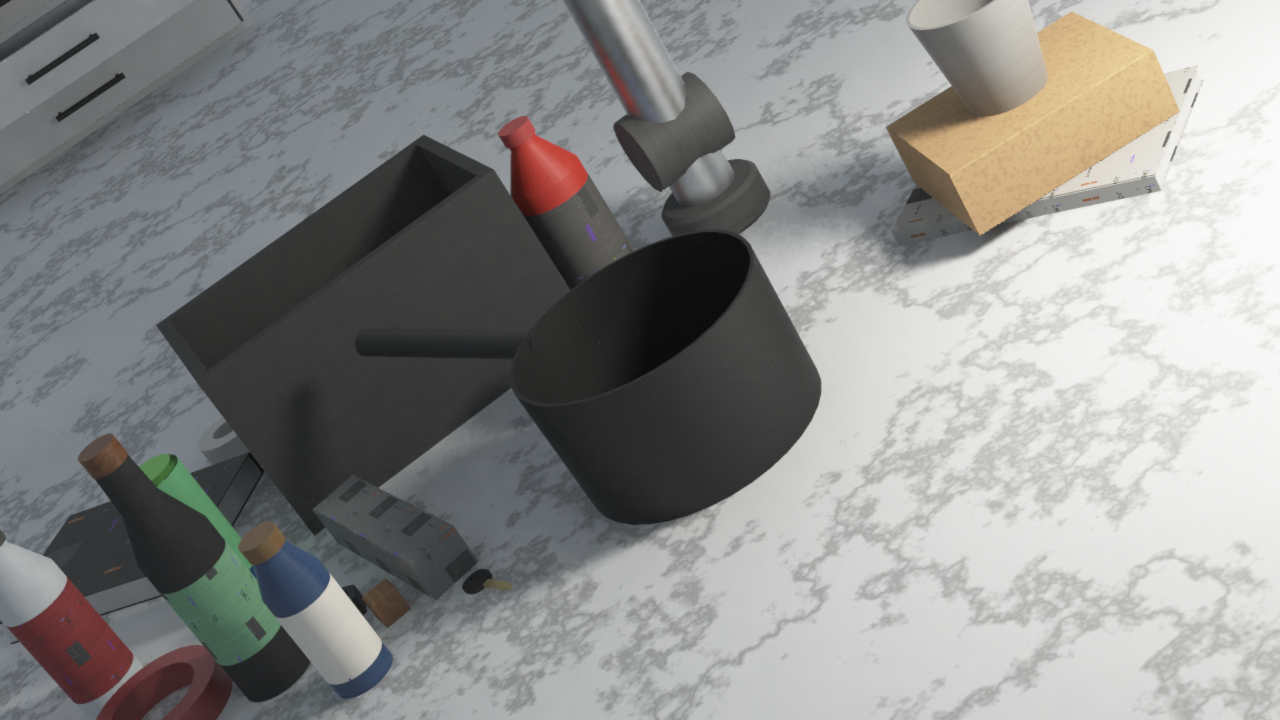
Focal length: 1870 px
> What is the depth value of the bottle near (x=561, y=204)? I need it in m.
Approximately 1.61 m.
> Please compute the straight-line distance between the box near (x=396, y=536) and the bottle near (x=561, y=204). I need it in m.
Approximately 0.35 m.
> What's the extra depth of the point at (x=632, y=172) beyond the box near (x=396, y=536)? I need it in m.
Approximately 0.46 m.
